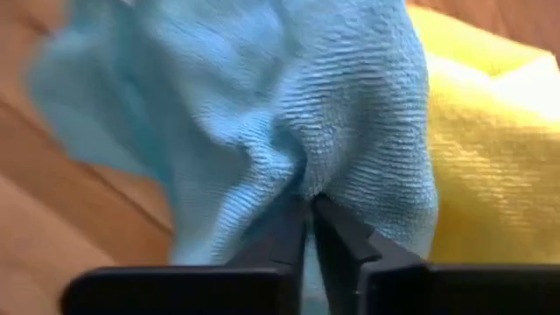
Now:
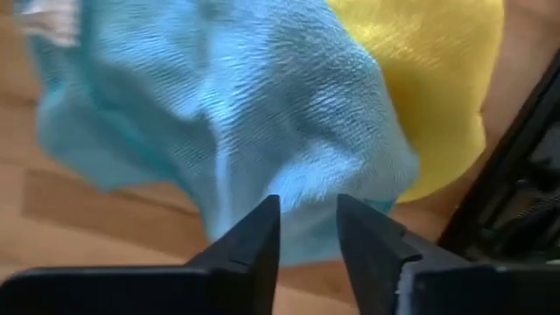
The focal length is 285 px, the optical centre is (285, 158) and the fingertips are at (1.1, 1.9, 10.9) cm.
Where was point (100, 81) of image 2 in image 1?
[133, 50]
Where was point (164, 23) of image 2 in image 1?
[237, 24]
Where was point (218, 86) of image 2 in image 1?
[267, 123]
